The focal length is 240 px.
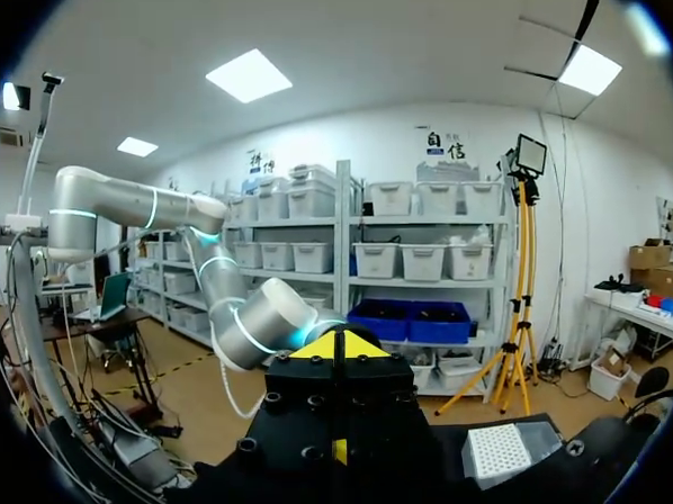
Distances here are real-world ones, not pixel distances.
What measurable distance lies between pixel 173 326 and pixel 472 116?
13.685ft

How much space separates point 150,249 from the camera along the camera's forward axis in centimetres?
272.7

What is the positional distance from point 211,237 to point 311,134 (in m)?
2.152

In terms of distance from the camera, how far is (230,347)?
0.330 metres

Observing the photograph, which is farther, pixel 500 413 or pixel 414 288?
pixel 414 288

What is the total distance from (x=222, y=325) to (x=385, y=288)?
6.123 ft

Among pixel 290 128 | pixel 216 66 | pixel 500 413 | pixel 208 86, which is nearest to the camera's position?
pixel 500 413

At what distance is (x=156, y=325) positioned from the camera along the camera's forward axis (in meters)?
2.600

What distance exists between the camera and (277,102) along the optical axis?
2.059 m

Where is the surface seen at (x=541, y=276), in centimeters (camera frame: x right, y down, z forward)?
(185.5, 23.3, 154.1)

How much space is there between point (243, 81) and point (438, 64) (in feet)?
5.463

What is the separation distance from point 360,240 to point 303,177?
0.693 metres

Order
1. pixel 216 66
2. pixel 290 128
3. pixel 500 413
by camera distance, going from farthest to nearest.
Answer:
pixel 290 128 → pixel 216 66 → pixel 500 413

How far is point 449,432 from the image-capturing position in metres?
0.366

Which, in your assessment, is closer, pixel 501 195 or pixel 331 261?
pixel 501 195

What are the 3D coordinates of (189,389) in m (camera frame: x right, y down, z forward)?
(-1.203, 1.130, 1.420)

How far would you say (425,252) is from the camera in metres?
1.376

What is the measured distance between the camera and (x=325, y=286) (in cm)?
222.6

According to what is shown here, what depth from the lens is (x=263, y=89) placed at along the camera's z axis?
1754 millimetres

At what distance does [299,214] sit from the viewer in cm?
180.9

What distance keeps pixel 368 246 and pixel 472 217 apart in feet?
2.342

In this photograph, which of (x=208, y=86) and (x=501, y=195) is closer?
(x=501, y=195)

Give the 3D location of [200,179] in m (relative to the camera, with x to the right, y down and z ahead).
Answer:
(-2.008, -1.058, 2.979)
